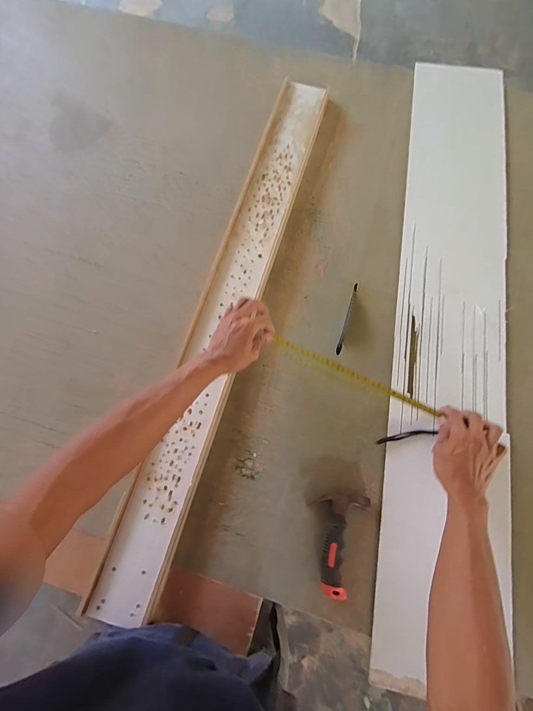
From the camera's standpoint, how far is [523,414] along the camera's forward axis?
1.982 feet

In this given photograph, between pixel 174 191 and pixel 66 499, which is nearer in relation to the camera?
pixel 66 499

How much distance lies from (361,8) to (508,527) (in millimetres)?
2603

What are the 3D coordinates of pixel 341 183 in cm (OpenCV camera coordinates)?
(16.9, -39.0, 73.8)

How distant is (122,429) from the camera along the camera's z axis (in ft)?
1.241

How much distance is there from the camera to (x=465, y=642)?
1.140 feet

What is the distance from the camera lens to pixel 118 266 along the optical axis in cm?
70.7

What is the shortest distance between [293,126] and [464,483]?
80.1 centimetres

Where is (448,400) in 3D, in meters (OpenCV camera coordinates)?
(0.339, 0.084, 0.606)

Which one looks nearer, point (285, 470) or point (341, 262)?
point (285, 470)

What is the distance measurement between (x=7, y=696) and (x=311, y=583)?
411 mm

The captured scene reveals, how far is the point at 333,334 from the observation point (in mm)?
653

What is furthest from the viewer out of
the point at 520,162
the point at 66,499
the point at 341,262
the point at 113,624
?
the point at 520,162

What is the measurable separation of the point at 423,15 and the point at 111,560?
2796mm

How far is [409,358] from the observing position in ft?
2.077

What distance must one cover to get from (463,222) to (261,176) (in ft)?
1.471

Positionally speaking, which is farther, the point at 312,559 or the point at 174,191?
the point at 174,191

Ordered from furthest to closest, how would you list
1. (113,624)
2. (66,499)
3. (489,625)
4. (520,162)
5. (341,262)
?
(520,162) > (341,262) > (113,624) > (489,625) > (66,499)

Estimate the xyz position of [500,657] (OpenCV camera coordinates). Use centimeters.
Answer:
(23.9, 30.8, 33.2)

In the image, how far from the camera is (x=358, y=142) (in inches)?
30.03

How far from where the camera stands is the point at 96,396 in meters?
0.644

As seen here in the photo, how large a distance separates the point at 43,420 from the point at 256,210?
1.976ft

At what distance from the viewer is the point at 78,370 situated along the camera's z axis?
0.655 meters
